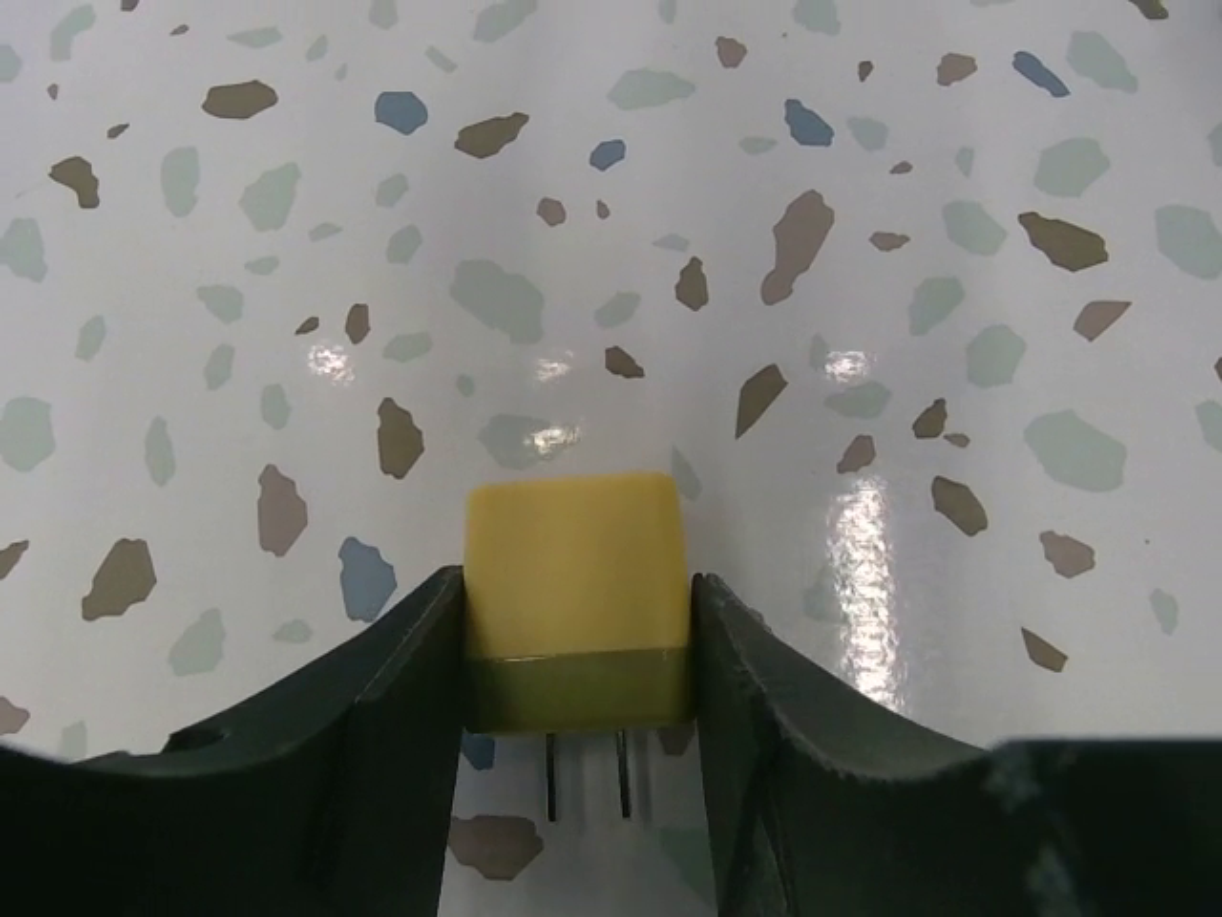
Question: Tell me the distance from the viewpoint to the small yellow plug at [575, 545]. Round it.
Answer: Estimated at 13 cm.

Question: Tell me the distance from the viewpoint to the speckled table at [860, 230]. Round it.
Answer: Estimated at 17 cm.

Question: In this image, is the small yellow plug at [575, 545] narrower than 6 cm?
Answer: yes

